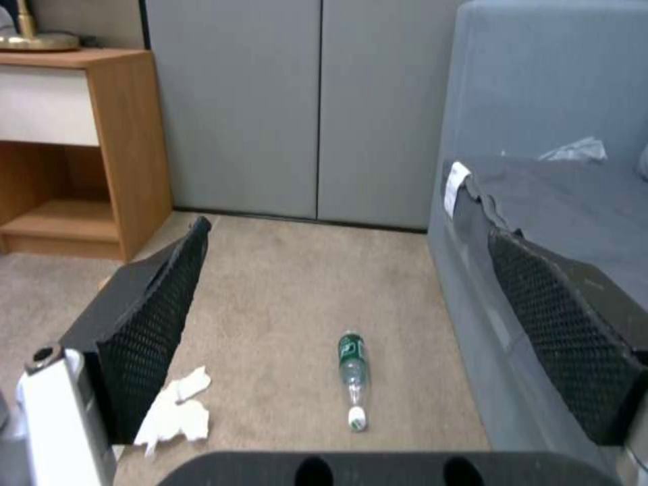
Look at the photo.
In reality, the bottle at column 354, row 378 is 55 mm wide.
